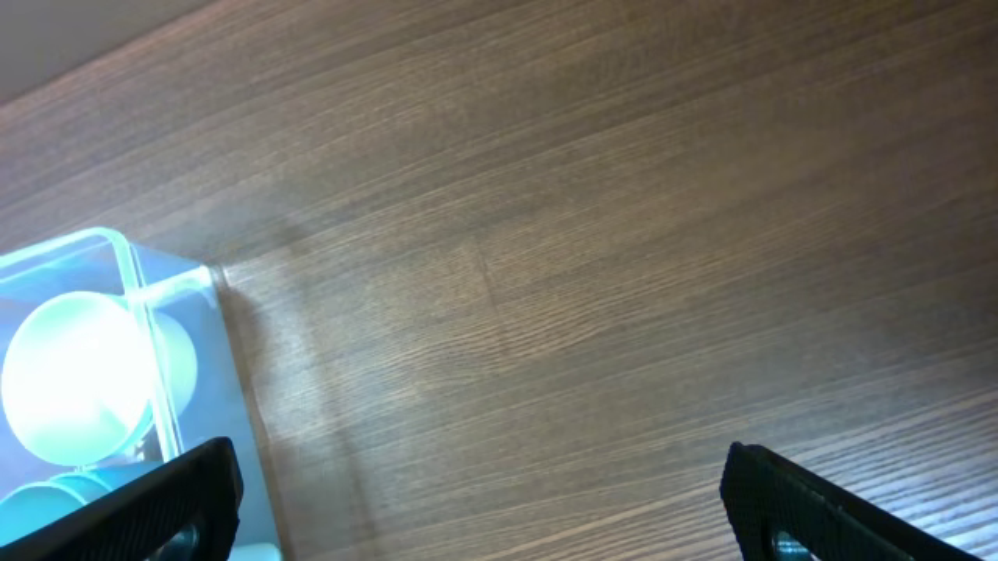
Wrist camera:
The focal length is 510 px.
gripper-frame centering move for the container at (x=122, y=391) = left 11.5 inches, down 6.8 inches
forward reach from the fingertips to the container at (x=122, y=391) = 9.6 inches
